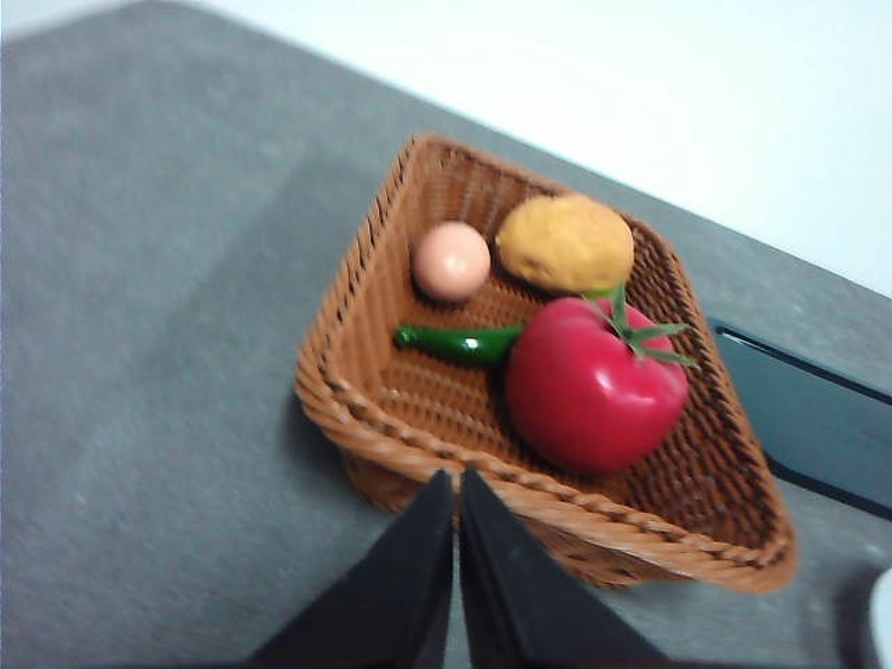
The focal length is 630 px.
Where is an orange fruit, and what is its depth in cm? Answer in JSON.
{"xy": [565, 241], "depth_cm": 37.8}
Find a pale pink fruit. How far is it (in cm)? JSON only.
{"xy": [453, 262], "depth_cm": 34.0}
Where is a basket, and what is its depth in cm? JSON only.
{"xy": [418, 403], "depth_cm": 29.5}
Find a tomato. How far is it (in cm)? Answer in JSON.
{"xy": [594, 382], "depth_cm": 25.3}
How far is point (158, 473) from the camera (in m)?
0.229
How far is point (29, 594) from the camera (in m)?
0.183
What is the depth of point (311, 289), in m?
0.345
